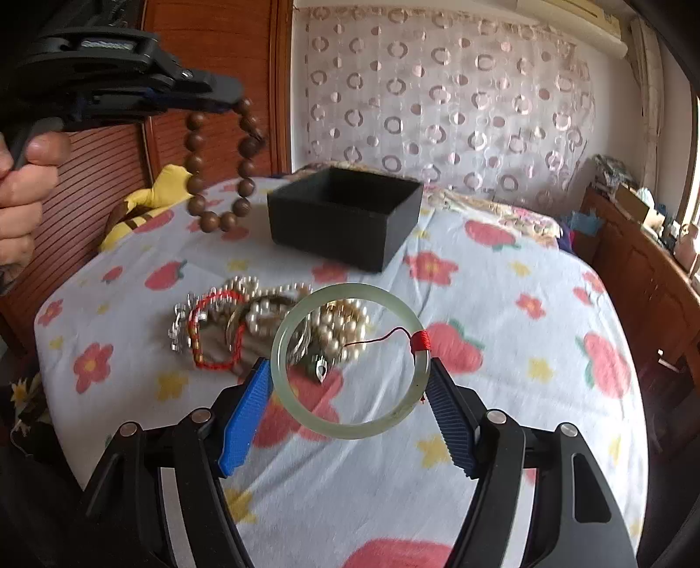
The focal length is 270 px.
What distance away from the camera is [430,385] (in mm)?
103

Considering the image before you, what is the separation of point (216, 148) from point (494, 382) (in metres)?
1.179

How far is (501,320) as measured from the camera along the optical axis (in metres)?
0.202

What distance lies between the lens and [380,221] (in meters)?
0.207

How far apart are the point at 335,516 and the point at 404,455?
5.0cm

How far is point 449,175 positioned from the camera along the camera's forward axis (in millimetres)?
1827

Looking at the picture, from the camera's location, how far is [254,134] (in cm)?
13.4

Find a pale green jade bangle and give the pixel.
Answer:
[346, 362]

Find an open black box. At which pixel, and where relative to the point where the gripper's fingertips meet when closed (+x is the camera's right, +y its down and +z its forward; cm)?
(346, 214), offset (-0.3, -10.3, 8.8)

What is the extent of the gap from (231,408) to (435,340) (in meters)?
0.149

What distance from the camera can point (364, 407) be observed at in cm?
14.7

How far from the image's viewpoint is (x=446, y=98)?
1.459 metres

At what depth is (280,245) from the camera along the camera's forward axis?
0.916 feet

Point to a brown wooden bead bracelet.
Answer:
(219, 166)

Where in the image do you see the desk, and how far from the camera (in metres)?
[503, 306], 0.216 metres

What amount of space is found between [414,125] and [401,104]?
19.3 cm

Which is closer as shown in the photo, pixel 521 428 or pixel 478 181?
pixel 521 428

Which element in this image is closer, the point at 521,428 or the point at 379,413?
the point at 521,428

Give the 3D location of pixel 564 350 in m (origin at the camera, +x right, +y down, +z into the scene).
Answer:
(0.185, 0.048, 0.174)

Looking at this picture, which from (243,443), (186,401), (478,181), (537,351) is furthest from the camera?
(478,181)

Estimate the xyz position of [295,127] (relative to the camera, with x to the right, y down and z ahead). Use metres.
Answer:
(-0.474, -1.472, 2.009)
